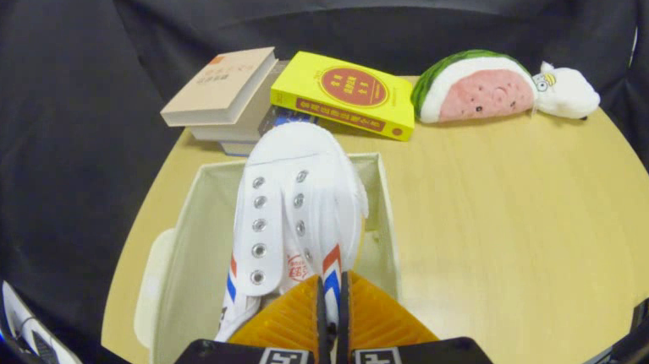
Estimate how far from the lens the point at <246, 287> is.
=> 13.3 cm
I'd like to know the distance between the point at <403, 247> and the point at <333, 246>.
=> 24.5 cm
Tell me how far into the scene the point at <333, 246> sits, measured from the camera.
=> 14.9 cm
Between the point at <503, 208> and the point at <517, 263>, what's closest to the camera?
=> the point at <517, 263>
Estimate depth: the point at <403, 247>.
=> 36.1 cm
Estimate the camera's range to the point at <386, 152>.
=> 47.4 cm
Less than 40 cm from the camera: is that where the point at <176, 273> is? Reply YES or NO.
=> YES
